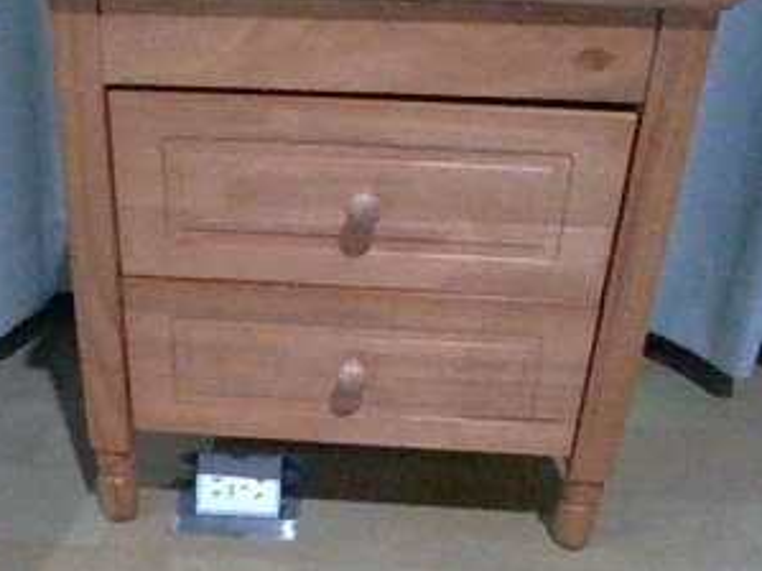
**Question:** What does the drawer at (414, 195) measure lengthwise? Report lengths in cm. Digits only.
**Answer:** 35.9

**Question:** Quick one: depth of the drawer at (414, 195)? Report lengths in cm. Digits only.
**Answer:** 72.7

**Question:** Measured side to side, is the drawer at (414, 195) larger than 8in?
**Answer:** No

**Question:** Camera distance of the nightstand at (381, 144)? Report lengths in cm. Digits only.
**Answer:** 70.9

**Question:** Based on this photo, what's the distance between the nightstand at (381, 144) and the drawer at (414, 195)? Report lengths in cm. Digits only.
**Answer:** 4.4

